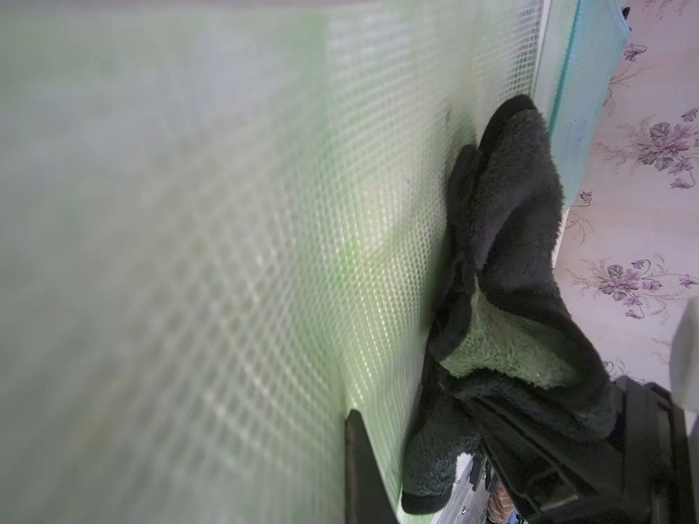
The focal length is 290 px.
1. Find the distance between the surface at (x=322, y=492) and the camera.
about 6.3 cm
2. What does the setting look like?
It looks like an indoor room with purple-flowered wallpaper.
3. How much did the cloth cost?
I can't tell the cloth's price from a photo.
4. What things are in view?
Dark fluffy cloth, pale green mesh-patterned surface, black gripper, floral wallpaper
